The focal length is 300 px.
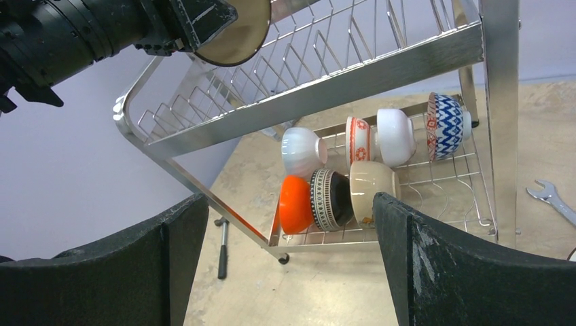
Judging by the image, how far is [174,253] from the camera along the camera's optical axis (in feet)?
0.35

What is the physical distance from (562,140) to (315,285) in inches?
18.76

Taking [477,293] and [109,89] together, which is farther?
[109,89]

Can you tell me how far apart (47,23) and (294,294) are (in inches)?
20.19

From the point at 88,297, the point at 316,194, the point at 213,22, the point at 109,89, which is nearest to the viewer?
the point at 88,297

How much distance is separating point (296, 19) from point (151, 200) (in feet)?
1.98

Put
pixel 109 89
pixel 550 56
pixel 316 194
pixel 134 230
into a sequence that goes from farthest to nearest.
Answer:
1. pixel 109 89
2. pixel 550 56
3. pixel 316 194
4. pixel 134 230

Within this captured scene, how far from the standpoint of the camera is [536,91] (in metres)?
0.55

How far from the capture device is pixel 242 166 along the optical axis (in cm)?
87.9

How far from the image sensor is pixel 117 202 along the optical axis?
0.74 metres

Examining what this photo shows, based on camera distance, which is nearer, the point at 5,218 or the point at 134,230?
the point at 134,230

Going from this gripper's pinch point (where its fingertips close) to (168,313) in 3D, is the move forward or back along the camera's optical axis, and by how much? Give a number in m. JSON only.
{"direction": "back", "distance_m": 0.048}

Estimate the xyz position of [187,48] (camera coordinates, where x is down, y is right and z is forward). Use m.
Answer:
(-0.118, -0.105, 0.291)

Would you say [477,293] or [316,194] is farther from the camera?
[316,194]

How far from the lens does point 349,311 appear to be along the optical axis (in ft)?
1.58

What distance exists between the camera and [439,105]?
0.45 meters

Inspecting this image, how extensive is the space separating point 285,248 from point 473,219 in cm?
32.0

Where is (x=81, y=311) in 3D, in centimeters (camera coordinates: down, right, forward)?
(3.0, -4.4, 6.0)

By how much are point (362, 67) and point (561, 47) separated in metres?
0.54

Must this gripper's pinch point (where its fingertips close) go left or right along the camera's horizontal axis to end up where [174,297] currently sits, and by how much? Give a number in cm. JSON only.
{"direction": "left", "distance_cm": 4.2}

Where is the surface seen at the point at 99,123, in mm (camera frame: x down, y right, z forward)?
(-107, -467, 703)

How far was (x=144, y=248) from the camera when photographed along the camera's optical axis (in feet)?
0.28

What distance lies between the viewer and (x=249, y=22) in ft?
1.13

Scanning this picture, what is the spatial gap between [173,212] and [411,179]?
20.74 inches

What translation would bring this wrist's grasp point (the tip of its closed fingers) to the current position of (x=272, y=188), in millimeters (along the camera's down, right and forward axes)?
(37, -51, 604)

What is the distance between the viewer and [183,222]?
0.12 meters

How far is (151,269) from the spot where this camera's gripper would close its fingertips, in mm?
75
